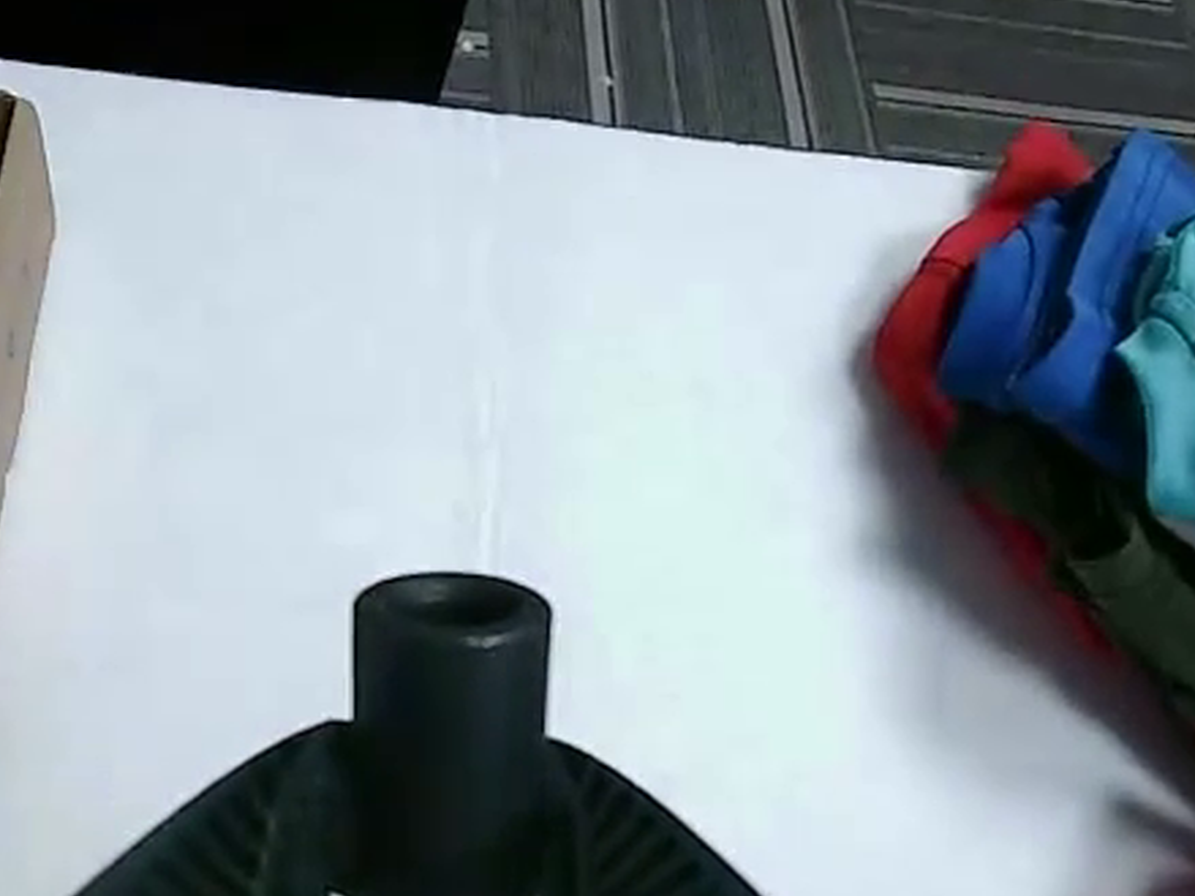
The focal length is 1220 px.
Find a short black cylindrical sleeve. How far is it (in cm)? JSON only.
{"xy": [450, 769], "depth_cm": 12.5}
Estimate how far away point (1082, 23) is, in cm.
156.6
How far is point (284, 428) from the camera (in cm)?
35.1
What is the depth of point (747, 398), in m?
0.388
